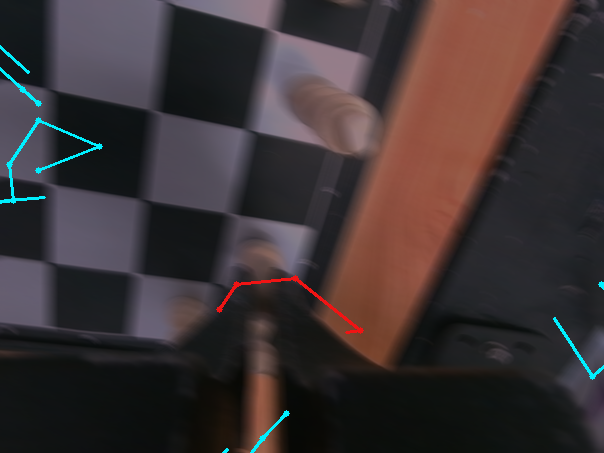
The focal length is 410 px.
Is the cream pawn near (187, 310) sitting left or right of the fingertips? Left
